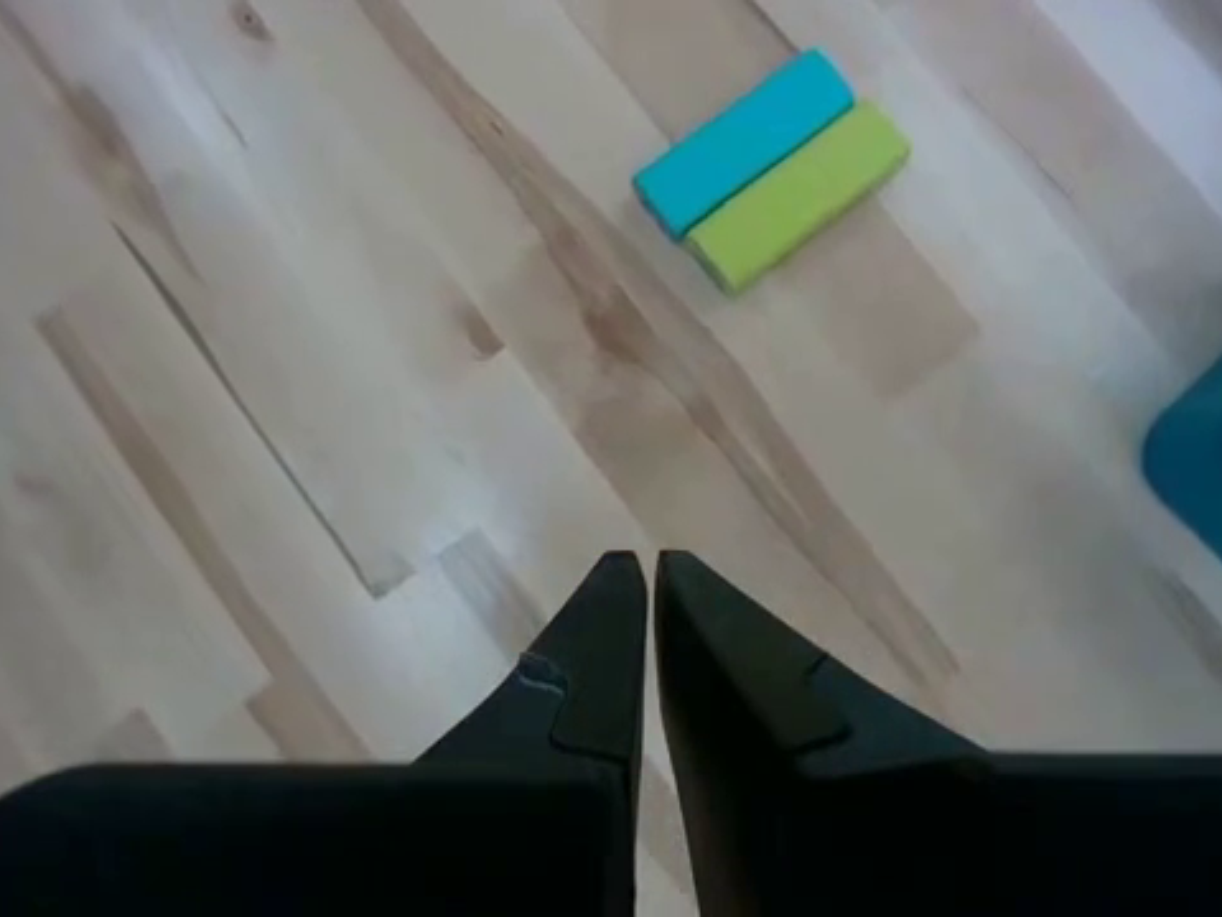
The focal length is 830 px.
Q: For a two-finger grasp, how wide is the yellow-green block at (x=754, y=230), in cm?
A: That'd be about 2.5 cm.
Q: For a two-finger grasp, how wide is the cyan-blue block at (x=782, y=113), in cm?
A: That'd be about 2.4 cm.
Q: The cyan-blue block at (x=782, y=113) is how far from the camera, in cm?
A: About 27.4 cm.
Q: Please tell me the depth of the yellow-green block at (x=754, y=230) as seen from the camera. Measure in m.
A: Depth: 0.271 m.
